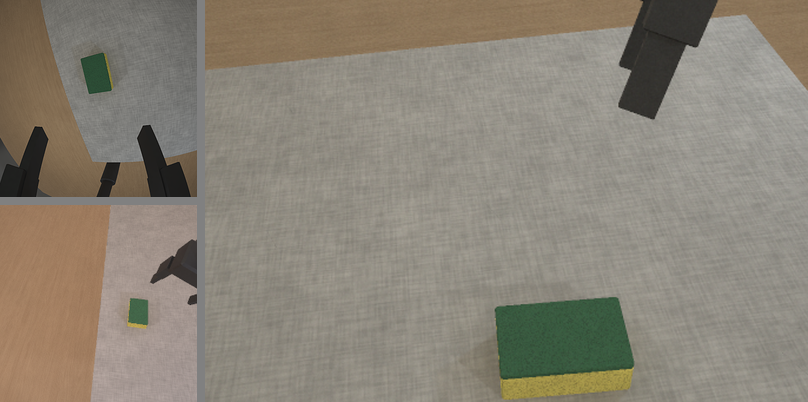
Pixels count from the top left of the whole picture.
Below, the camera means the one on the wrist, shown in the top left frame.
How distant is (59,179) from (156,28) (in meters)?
2.974

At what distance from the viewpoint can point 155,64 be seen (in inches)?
11.07

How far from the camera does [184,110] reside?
0.289m

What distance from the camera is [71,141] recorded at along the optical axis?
136.6 centimetres

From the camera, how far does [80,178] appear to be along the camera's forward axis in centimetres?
167.6

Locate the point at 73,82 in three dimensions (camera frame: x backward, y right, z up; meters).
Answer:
(-0.377, -0.087, 0.057)

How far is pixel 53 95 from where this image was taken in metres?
1.209

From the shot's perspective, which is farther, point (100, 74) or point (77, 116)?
point (77, 116)

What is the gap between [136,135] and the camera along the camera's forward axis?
36.9cm

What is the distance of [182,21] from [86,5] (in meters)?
0.314

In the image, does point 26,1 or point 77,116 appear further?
point 26,1

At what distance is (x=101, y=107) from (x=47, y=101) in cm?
110.7

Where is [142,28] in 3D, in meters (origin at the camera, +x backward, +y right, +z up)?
(-0.258, 0.131, 0.202)

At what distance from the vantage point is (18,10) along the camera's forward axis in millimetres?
966

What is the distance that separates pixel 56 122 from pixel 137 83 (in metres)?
1.273

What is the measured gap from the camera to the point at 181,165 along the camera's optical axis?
99.5 cm

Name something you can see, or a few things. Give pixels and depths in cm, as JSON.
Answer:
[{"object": "sponge", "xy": [97, 73], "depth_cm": 30.3}]

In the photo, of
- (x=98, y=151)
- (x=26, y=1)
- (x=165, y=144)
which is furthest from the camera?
(x=26, y=1)
